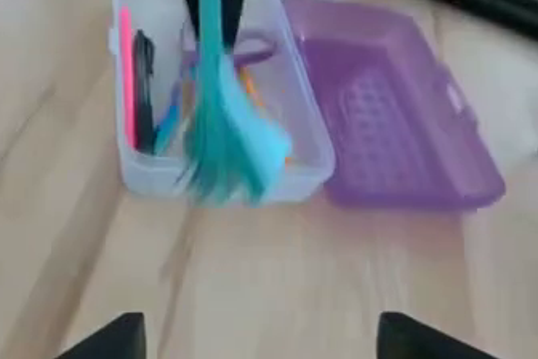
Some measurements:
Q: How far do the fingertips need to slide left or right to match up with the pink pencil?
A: Maybe 0.076 m left.
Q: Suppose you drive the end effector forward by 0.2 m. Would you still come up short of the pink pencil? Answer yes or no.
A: yes
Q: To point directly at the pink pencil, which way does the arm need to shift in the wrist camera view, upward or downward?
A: Move up in the image.
